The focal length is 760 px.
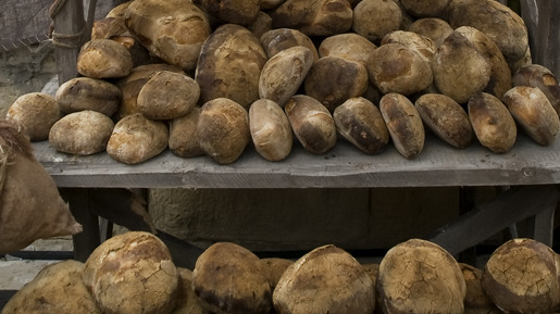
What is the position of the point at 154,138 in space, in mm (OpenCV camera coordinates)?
(-436, -64, 2654)

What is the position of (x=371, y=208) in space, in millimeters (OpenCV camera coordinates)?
(516, 289, 4251)

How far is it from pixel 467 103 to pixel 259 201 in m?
1.74

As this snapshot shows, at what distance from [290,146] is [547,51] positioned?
1220 mm

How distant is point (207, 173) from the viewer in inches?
101

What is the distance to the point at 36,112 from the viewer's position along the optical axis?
277cm

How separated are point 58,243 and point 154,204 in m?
0.78

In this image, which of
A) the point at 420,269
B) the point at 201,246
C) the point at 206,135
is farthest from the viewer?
the point at 201,246

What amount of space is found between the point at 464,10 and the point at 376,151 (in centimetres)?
90

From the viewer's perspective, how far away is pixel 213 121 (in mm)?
2534

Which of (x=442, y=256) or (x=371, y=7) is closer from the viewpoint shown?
(x=442, y=256)

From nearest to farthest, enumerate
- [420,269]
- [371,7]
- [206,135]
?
1. [420,269]
2. [206,135]
3. [371,7]

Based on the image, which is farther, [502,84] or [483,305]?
[502,84]

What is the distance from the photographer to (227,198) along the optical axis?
13.8ft

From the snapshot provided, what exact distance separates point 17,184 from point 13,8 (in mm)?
2463

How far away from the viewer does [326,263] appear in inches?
69.9

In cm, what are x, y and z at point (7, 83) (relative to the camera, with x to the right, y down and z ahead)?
(-159, -43, 447)

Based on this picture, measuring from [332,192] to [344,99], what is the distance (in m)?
1.57

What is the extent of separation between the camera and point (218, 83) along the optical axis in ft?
9.03

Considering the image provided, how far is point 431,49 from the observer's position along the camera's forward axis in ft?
9.40

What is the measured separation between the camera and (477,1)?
3.15 meters

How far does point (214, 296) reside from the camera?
70.1 inches

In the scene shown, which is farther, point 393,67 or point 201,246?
point 201,246
